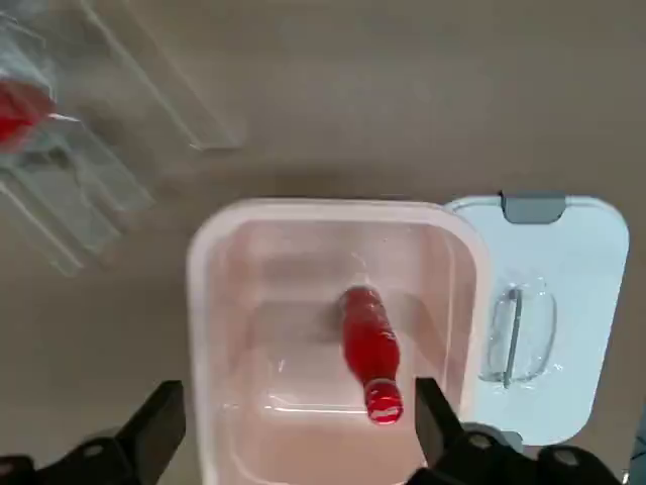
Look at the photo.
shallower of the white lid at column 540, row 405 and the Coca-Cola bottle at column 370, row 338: The Coca-Cola bottle
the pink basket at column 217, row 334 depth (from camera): 13.6 in
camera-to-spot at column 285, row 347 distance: 18.7 in
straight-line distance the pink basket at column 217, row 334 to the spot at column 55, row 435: 13.9 in
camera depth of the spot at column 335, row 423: 19.4 in
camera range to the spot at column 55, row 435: 20.1 in
